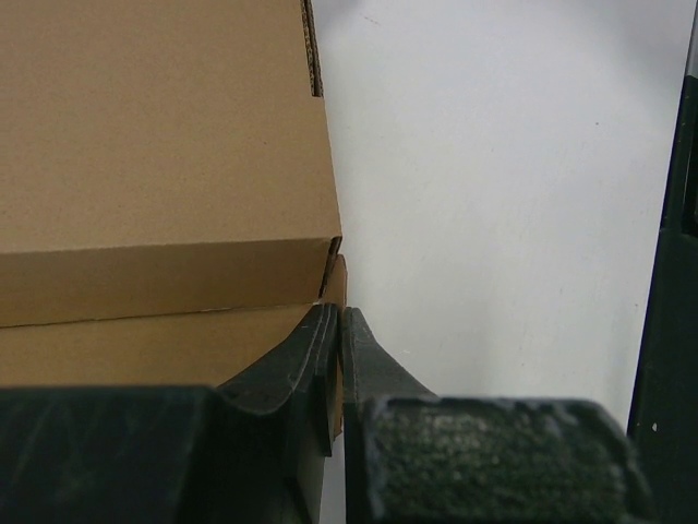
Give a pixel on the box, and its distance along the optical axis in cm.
x=164, y=142, 14.2 centimetres
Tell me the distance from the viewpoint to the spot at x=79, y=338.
16.7 centimetres
